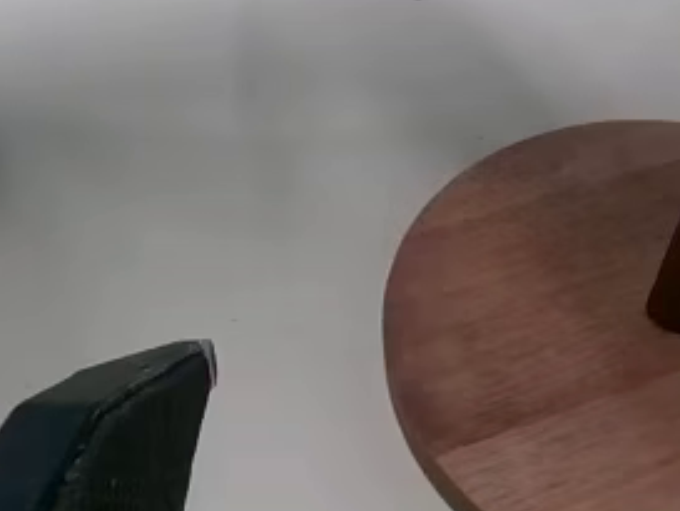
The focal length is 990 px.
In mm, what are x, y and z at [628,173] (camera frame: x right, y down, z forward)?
(75, -21, 249)

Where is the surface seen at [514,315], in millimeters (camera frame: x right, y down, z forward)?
(40, 14, 220)

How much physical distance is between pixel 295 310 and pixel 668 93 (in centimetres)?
13.4

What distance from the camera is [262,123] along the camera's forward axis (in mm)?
286

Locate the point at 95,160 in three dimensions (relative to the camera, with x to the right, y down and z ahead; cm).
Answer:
(-6.6, -2.6, 27.9)

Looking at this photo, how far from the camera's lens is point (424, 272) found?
0.230 metres

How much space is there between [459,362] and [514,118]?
9.7 centimetres

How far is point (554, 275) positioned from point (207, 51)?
5.53 inches

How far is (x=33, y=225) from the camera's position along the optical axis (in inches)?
10.40

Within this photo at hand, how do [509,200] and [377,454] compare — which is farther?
[509,200]

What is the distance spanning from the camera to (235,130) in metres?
0.284

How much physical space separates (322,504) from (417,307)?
0.162 feet

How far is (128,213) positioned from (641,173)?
13.4 cm

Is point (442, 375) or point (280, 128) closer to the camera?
point (442, 375)

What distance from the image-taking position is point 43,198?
0.888 feet

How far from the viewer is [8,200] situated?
27.1cm

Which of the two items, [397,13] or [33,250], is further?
[397,13]

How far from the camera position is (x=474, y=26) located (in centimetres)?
31.3

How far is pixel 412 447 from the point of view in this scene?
0.206 metres

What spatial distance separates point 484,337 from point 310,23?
0.143 metres

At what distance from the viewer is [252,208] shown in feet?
0.863

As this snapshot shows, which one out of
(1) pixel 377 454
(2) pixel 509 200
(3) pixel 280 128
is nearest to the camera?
(1) pixel 377 454

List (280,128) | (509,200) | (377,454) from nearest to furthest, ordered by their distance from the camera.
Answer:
1. (377,454)
2. (509,200)
3. (280,128)
